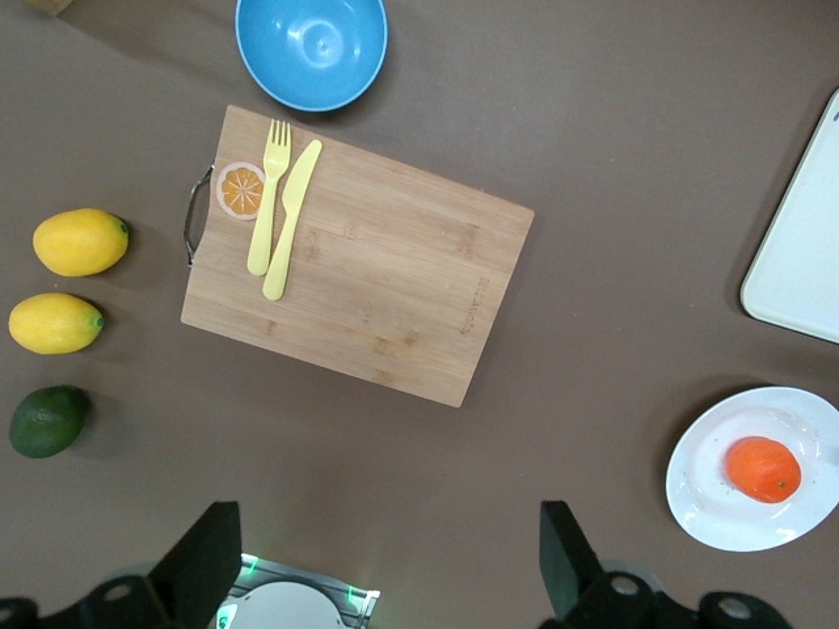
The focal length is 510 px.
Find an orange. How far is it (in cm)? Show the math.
Position in the image: (762, 469)
Opposite edges: (746, 493), (780, 443)
Span in pixels = √((780 − 746)² + (493 − 443)²) = 60 px
True span ≈ 7.1 cm
Depth = focal length × true span ÷ span in pixels = 510 × 7.1 ÷ 60 = 60.4 cm
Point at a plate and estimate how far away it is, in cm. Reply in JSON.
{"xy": [696, 489], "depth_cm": 63.2}
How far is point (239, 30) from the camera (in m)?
0.445
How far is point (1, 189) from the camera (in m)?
0.524
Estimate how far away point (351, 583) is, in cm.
66.2
